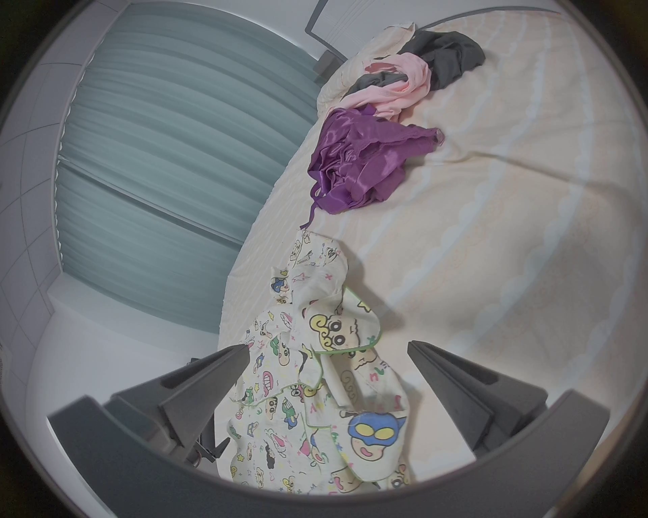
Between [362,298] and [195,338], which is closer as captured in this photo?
[362,298]

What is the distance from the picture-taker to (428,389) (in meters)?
0.110

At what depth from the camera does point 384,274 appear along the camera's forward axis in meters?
0.192

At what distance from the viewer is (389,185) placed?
218mm

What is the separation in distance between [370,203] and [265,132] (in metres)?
1.362

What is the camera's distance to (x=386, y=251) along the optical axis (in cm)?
20.1

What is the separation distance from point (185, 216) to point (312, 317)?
1.715 m

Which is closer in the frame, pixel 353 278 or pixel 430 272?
pixel 430 272

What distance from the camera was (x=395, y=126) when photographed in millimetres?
189

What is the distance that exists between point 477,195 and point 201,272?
2.077 metres

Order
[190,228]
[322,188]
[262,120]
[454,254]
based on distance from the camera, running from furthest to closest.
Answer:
[190,228] → [262,120] → [322,188] → [454,254]

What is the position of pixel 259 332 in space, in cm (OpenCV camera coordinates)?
(-16.6, 19.0, 41.7)

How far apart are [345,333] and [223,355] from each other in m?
0.098

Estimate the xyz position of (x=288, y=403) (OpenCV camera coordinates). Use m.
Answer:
(-0.057, 0.231, 0.230)

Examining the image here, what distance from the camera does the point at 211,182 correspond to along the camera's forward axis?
121.7cm

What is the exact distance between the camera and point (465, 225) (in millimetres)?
133

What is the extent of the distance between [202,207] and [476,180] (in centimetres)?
171.9

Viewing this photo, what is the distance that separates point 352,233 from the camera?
0.862ft

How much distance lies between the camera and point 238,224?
148.8 centimetres

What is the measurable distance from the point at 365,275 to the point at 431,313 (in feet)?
0.311

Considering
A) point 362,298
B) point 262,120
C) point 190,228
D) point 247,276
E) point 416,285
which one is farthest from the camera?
point 190,228

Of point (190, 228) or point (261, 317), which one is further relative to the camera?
point (190, 228)

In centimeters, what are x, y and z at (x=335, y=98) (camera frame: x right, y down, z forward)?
(6.5, -86.0, 72.6)
